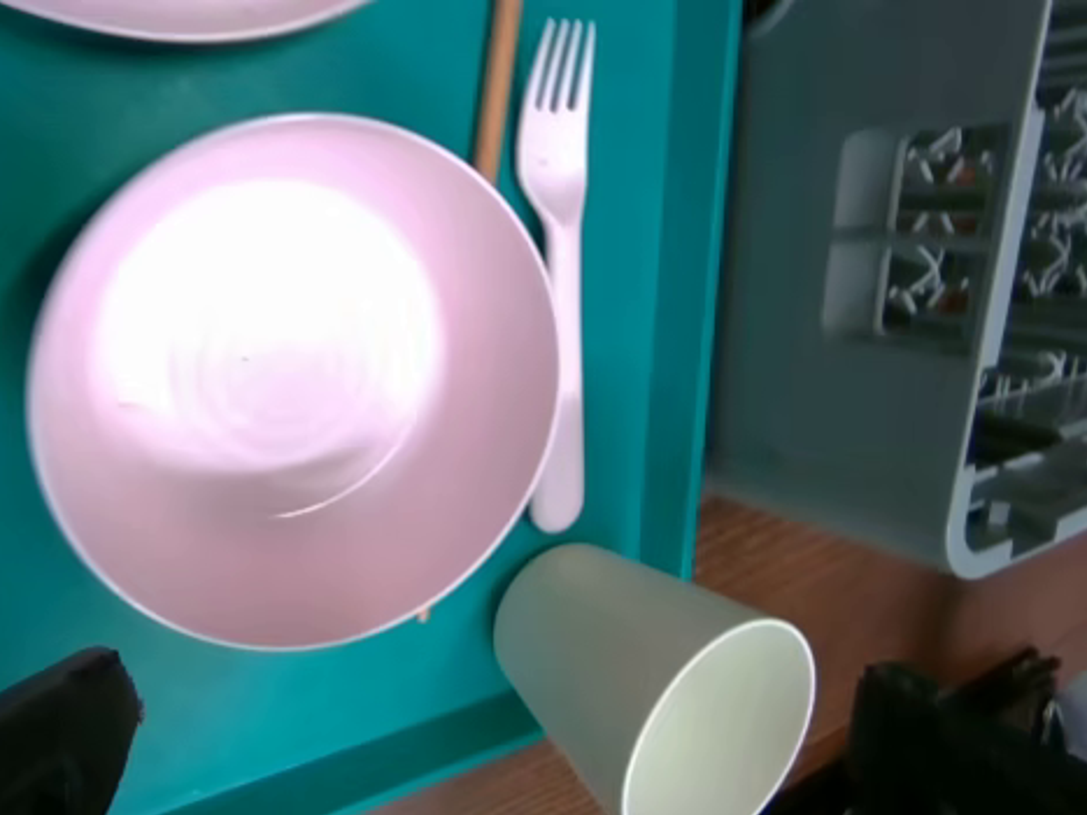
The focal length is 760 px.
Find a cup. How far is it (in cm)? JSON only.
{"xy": [664, 678], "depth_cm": 19.5}
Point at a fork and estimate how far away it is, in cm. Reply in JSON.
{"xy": [562, 80], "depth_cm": 22.0}
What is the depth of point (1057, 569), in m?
0.524
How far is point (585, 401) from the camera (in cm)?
26.3
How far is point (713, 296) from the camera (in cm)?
26.4
